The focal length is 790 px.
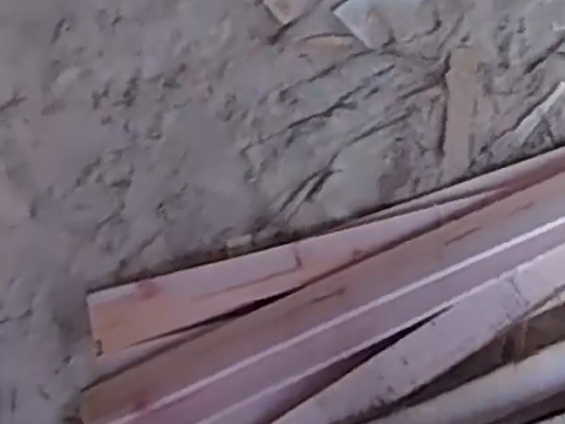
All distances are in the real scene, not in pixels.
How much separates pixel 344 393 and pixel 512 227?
46.1 cm

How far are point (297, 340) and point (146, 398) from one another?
1.060ft

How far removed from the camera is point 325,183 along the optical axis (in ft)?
5.678

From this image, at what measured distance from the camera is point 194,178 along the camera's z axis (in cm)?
180.8

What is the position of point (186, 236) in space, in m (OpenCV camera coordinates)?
(-0.206, 0.050, 1.785)

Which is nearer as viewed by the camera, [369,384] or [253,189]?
[369,384]

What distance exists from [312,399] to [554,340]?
19.07 inches

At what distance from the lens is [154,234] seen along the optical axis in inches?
70.64

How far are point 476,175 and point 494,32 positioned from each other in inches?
13.41

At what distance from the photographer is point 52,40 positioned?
1.840m

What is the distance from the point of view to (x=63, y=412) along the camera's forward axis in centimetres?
167.8

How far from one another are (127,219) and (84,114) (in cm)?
25.5

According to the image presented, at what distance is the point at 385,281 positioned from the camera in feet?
5.205

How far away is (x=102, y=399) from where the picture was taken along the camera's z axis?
1.666m

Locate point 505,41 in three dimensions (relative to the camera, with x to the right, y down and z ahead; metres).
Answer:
(0.505, -0.384, 1.739)

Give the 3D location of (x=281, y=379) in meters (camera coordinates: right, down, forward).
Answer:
(0.001, 0.327, 1.611)

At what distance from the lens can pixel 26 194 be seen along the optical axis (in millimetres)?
1808

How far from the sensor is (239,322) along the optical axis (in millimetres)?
1651

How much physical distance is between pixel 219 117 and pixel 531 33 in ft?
2.405
